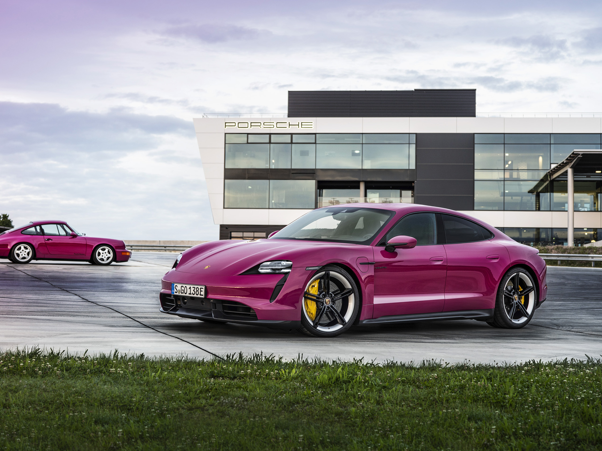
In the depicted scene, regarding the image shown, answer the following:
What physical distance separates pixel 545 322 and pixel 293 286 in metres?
4.34

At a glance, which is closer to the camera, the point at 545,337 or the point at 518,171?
the point at 545,337

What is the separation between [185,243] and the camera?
161 feet

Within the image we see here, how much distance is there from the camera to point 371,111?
164 ft

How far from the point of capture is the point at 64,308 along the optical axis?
8925 mm

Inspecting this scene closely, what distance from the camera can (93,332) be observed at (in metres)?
6.83

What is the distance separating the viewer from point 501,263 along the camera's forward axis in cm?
846

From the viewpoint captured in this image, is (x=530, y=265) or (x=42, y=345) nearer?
(x=42, y=345)

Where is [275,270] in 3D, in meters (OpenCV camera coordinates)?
(-0.26, 0.46, 6.71)

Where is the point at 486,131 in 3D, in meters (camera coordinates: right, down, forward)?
(13.46, -6.86, 48.62)

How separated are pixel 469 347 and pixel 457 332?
138cm

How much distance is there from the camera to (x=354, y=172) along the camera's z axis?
4901 cm

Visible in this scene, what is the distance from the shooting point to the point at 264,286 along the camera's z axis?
21.7 feet

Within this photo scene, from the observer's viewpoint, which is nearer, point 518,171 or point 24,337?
point 24,337

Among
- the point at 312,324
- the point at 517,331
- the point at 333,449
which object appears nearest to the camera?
the point at 333,449

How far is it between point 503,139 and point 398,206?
43265mm

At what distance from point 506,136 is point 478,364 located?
45924mm

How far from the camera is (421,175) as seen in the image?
49010 mm

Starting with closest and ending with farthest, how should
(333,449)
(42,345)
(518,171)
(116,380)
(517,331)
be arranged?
(333,449) < (116,380) < (42,345) < (517,331) < (518,171)

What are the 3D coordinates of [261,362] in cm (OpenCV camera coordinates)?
(-31, 106, 509)

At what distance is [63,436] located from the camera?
316 cm

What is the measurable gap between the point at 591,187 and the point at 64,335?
1921 inches

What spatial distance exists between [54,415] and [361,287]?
417 cm
